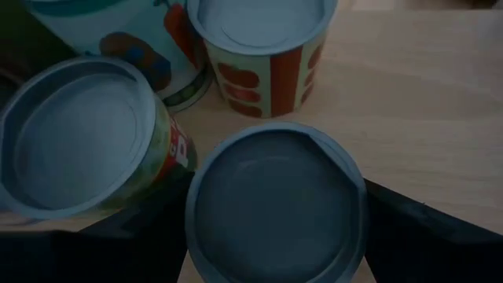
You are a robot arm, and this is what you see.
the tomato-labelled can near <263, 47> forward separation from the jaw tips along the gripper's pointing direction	0.014 m
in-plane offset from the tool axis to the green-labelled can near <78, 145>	0.079 m left, 0.020 m up
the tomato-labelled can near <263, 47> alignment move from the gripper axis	0.006 m left, 0.057 m up
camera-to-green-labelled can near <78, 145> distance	0.100 m
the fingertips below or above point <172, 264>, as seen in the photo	above
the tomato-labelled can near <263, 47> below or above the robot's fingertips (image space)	above
